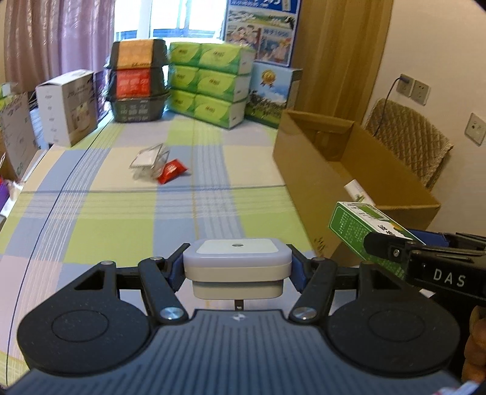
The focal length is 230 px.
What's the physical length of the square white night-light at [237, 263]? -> My estimate is 5.6 centimetres.
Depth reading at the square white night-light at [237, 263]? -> It's 11.2 centimetres away.
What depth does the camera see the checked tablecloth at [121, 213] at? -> Estimated at 35.5 centimetres.
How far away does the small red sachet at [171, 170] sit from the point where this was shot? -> It's about 43.5 centimetres away.
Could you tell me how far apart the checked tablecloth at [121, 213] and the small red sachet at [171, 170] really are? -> Straight line: 13.3 centimetres.
